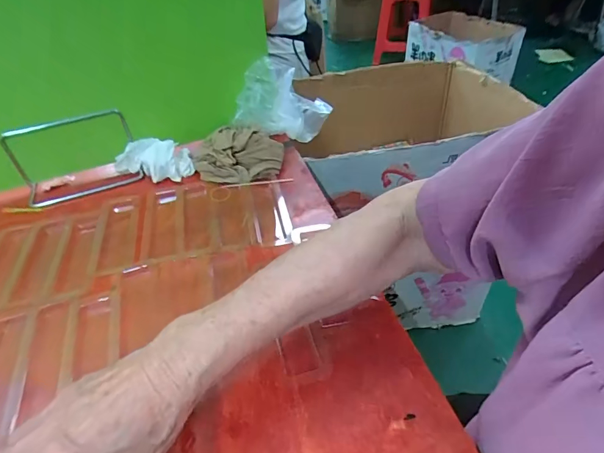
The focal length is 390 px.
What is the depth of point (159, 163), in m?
0.516
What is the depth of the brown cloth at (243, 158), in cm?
53.7
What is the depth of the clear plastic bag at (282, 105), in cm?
59.3
